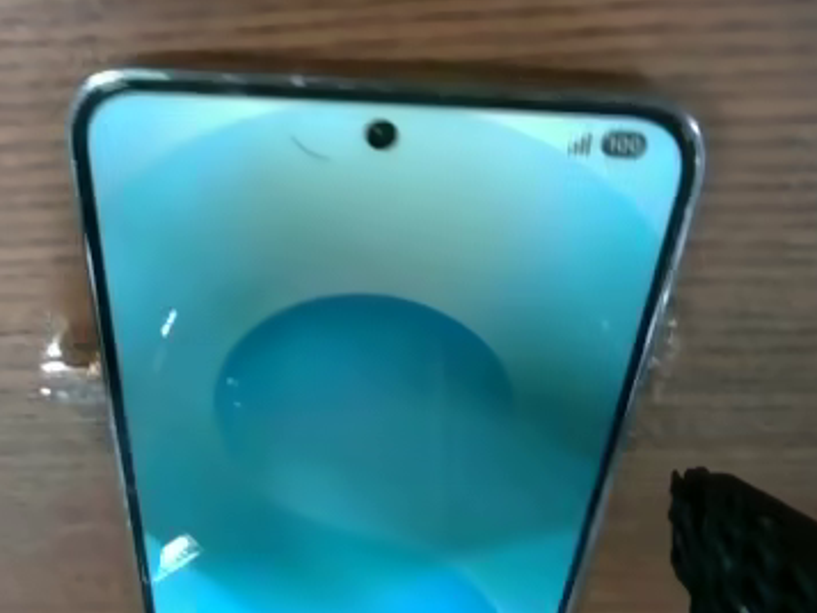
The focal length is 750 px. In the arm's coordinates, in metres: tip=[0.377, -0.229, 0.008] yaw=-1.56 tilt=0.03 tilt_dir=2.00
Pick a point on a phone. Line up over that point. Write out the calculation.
Phone: pixel (378, 380)
Where the gripper would land: (340, 451)
Gap right in the picture ≈ 0.005 m
Gap up in the picture ≈ 0.012 m
Picture right, in the arm's axes = (cos(yaw), sin(yaw)) = (cos(-1.56), sin(-1.56)) = (0.011, -1.000)
Picture up, in the arm's axes = (-sin(yaw), cos(yaw)) = (1.000, 0.011)
Move = gap right × picture right + gap up × picture up = 0.005 × (0.011, -1.000) + 0.012 × (1.000, 0.011) = (0.012, -0.005) m
Goal = tip + move = (0.377, -0.229) + (0.012, -0.005) = (0.389, -0.234) m
Distance to move = √(0.012² + (-0.005)²) = 0.013 m
Already lined up (within 0.02 m)? 0.013 < 0.02, so yes
